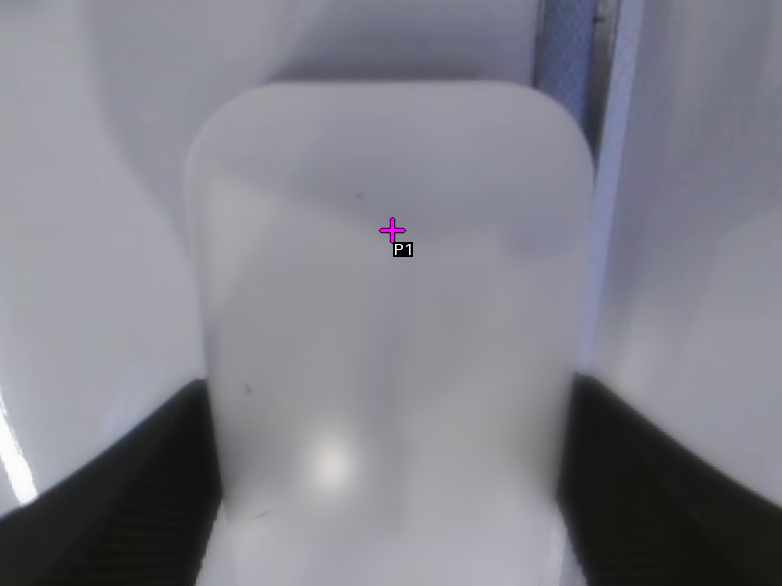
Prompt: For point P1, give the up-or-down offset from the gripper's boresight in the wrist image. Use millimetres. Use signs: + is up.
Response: 41

